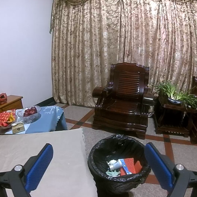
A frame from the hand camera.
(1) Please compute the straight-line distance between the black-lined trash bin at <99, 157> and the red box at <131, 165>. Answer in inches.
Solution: 8.1
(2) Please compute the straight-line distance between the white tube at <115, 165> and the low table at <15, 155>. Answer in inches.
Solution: 25.4
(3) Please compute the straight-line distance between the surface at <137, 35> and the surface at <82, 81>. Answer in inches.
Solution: 60.8
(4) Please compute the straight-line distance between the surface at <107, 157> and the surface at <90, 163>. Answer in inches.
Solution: 8.6
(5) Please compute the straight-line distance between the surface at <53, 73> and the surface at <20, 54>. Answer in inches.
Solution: 43.4
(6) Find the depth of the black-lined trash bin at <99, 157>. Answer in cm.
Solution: 61.0
